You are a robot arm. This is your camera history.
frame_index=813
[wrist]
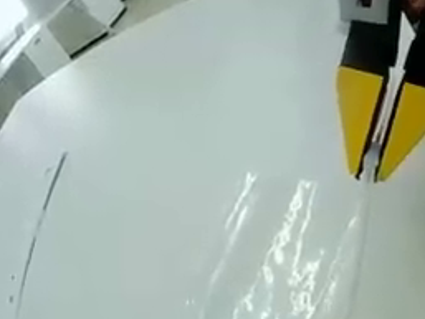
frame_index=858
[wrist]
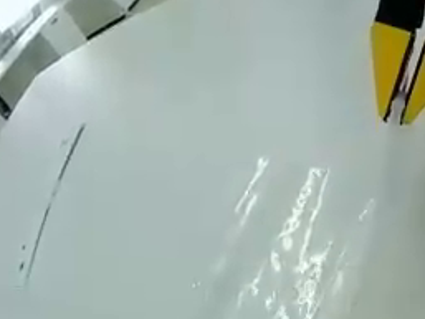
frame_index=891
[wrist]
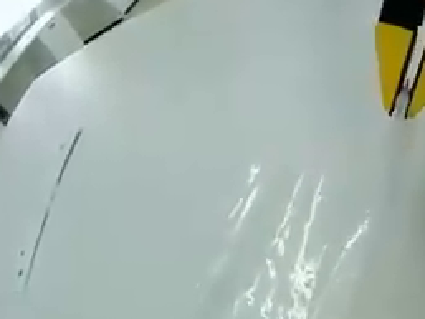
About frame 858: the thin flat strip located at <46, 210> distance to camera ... 524 mm
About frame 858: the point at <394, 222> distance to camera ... 232 mm
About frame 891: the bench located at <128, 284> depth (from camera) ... 341 mm
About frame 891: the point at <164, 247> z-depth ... 342 mm
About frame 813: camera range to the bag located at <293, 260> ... 260 mm
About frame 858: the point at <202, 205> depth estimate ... 345 mm
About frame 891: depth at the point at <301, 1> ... 523 mm
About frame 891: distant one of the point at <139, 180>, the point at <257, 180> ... the point at <139, 180>
